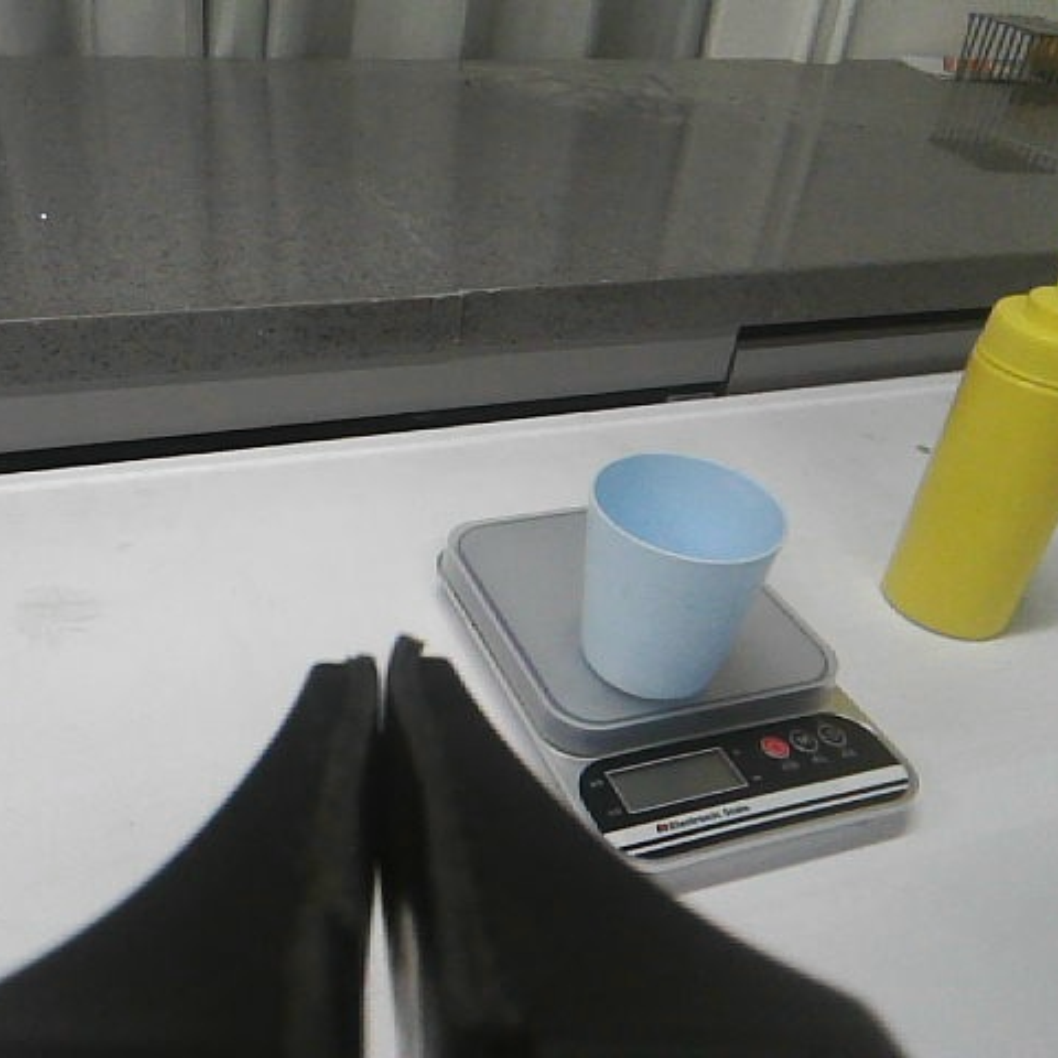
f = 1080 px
Query: To drag the scale at (761, 772) across to the bottle, does it go up or down in the image?
Result: Up.
Query: In this wrist-camera shot, is the bottle to the right or the left of the scale at (761, 772)?
Result: Right.
Query: To be placed on the cup, does the scale at (761, 772) have to go down or up in the frame?
Result: Up.
Query: With respect to the cup, is the bottle on the right or the left as seen in the photo?
Result: Right.
